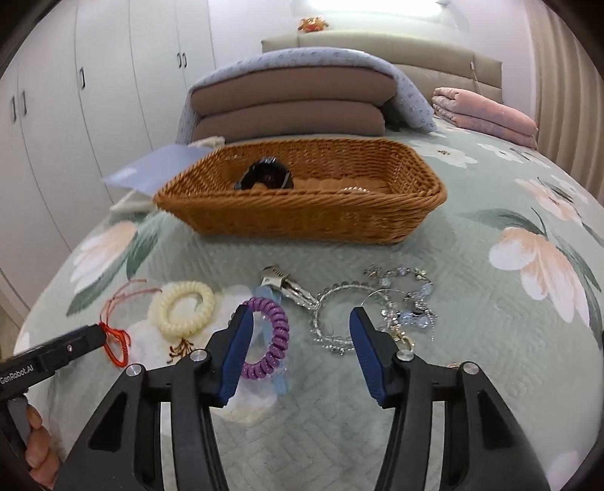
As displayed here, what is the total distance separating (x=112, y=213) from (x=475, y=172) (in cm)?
75.8

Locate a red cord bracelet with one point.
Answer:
[115,340]

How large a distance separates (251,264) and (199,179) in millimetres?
152

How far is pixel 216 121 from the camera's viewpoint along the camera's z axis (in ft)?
2.01

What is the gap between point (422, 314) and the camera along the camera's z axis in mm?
148

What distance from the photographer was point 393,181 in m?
0.28

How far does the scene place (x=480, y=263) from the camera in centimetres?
17.6

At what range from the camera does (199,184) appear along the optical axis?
27.2 centimetres

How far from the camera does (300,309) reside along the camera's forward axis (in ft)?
0.55

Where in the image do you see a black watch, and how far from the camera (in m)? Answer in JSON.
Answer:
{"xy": [264, 178], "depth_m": 0.256}

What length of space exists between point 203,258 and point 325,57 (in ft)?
2.05

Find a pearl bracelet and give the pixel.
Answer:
[355,190]

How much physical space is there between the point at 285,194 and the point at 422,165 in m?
0.15

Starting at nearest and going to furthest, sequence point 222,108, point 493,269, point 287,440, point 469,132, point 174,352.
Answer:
point 287,440
point 174,352
point 493,269
point 222,108
point 469,132

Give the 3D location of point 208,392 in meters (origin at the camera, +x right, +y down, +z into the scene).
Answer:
(-0.030, 0.046, 0.061)

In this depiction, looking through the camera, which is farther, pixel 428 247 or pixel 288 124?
pixel 288 124

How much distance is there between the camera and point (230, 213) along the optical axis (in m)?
0.20

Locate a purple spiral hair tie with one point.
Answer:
[270, 338]

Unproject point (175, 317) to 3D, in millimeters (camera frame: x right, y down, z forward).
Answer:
(-104, 55, 167)

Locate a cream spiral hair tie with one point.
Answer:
[182,308]

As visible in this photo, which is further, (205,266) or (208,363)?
(205,266)

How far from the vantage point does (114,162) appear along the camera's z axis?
0.86 m

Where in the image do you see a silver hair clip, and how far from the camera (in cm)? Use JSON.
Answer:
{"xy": [283, 285], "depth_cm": 17.6}
